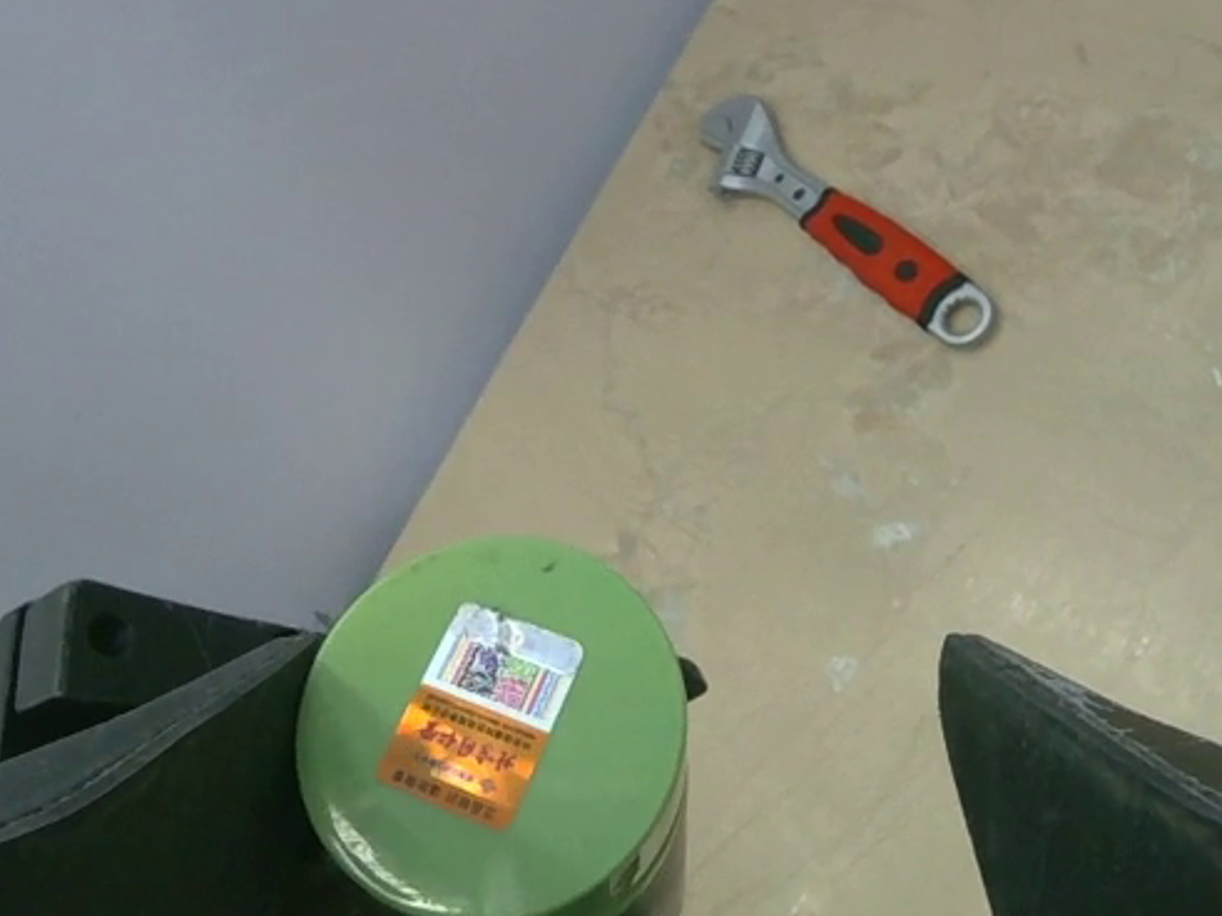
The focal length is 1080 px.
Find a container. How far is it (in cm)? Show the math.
Location: (494, 710)
Opposite edges: (299, 745), (685, 745)
Size in the image = 685 - 299 = 386 px
Actual size ≈ 4.4 cm
Distance = focal length · actual size / size in the image = 1080 · 4.4 / 386 = 12.3 cm
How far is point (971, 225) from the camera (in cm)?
56.3
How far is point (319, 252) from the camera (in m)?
0.666
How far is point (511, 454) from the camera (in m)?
0.713
